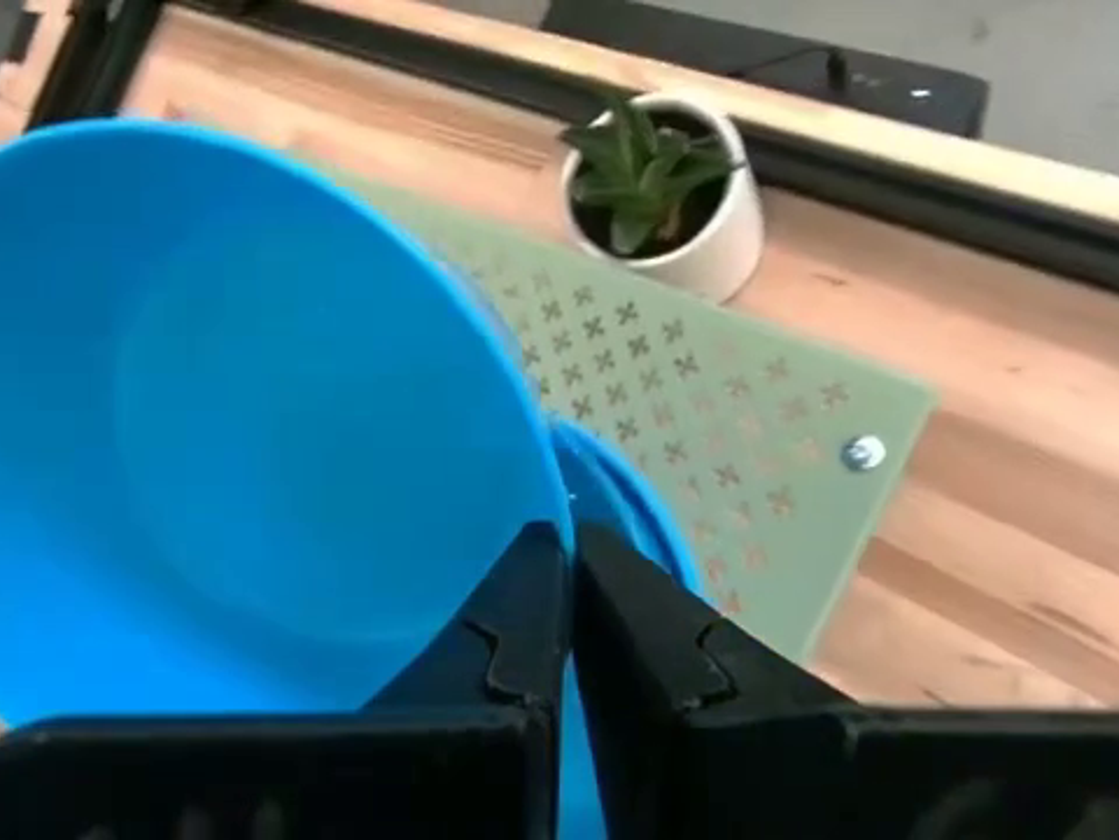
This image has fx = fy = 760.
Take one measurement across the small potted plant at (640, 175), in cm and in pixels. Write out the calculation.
True span ≈ 8.7 cm
Edge pixels: (574, 150), (760, 223)
Span in pixels = √((760 - 574)² + (223 - 150)²) = 200 px
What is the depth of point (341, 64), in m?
0.49
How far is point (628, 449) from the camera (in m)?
0.23
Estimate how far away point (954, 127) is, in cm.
64.6
